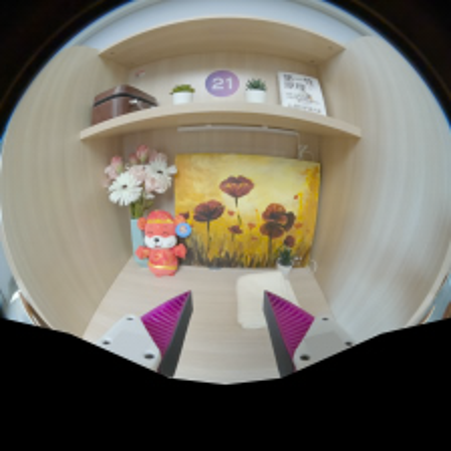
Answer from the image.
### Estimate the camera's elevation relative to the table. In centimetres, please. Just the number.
42.2

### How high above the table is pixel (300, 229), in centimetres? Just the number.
15.3

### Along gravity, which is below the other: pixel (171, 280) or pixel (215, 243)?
pixel (171, 280)

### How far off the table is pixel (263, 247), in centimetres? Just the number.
8.8

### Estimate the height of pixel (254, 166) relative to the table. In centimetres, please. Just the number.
35.3

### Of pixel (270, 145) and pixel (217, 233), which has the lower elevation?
pixel (217, 233)

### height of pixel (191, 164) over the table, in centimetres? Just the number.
35.6

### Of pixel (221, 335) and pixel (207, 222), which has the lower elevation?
pixel (221, 335)

